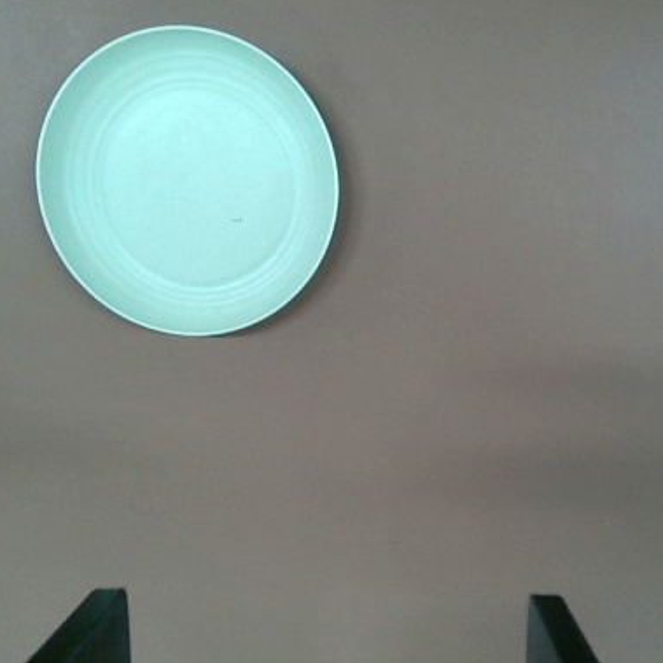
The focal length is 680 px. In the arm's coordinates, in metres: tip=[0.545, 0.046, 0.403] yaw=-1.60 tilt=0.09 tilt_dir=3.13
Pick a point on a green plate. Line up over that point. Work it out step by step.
Green plate: pixel (189, 174)
Where the gripper would land: (359, 329)
Error right in the image ≈ -0.131 m
Error up in the image ≈ 0.126 m
Image right, in the arm's axes = (cos(yaw), sin(yaw)) = (cos(-1.60), sin(-1.60)) = (-0.029, -1.000)
Image up, in the arm's axes = (-sin(yaw), cos(yaw)) = (1.000, -0.029)
Move = error right * image right + error up * image up = -0.131 * (-0.029, -1.000) + 0.126 * (1.000, -0.029) = (0.130, 0.127) m
Target = tip + move = (0.545, 0.046) + (0.130, 0.127) = (0.675, 0.173) m
Length of the move = sqrt(0.130^2 + 0.127^2) = 0.182 m
Lined up before the move (within 0.02 m)? 0.182 >= 0.02, so no
